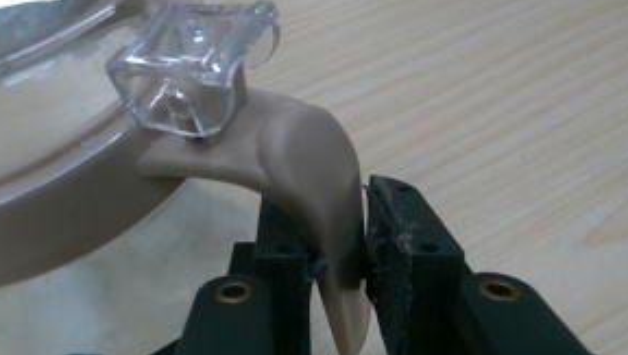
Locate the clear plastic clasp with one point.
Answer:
(190, 68)

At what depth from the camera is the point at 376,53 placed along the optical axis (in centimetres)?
22.4

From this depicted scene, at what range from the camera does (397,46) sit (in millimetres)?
227

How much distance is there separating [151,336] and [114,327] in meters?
0.012

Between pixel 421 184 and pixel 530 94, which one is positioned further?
pixel 530 94

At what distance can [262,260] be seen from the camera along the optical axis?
0.246ft

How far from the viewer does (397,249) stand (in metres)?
0.079

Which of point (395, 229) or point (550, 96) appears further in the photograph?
point (550, 96)

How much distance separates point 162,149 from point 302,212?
1.16 inches

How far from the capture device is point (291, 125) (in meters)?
0.086

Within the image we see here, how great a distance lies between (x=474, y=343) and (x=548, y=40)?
7.94 inches

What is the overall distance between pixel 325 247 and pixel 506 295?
1.20 inches

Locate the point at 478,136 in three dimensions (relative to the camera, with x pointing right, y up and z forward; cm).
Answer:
(6.4, 1.6, 18.6)

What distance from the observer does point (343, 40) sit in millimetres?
233

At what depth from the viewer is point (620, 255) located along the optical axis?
0.489 feet

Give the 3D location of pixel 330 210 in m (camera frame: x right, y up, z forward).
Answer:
(0.003, -0.006, 0.086)

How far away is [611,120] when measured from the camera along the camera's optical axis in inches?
7.39

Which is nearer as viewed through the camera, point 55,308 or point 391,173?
point 55,308
